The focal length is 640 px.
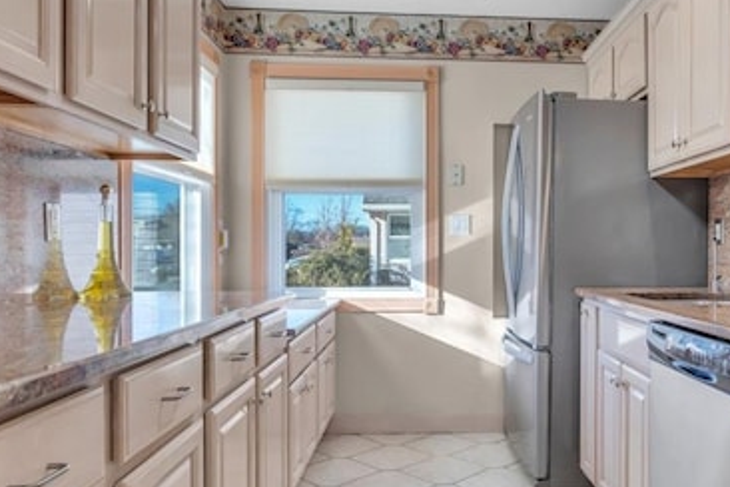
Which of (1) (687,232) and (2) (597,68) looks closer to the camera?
(1) (687,232)

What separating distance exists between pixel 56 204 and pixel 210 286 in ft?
4.85

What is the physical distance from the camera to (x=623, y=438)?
6.77ft

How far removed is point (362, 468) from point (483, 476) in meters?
0.60

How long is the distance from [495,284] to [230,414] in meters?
2.15

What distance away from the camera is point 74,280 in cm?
213

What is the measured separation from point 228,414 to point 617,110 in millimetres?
2009

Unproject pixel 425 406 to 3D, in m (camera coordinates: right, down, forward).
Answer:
(0.36, 0.93, 3.62)

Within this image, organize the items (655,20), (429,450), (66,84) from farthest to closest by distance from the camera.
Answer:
(429,450) → (655,20) → (66,84)

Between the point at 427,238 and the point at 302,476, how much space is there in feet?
4.80

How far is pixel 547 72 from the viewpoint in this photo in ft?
11.8

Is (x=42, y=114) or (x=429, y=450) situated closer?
(x=42, y=114)

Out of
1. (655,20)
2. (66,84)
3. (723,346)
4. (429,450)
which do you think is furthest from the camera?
(429,450)

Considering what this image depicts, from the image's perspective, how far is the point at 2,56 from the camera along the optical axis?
1.33m

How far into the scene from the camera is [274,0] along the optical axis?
3565 millimetres

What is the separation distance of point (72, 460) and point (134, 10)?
4.20 ft

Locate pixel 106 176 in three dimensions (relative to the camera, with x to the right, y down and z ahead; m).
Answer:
(-0.88, -0.23, 2.39)

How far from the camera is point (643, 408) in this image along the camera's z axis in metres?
1.89

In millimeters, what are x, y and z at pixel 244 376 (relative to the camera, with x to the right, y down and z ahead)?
(-332, 379, 1891)

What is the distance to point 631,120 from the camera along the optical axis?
8.71ft

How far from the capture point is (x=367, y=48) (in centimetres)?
366

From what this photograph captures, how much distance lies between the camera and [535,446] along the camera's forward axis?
2.68 metres

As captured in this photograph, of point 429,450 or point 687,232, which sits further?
point 429,450
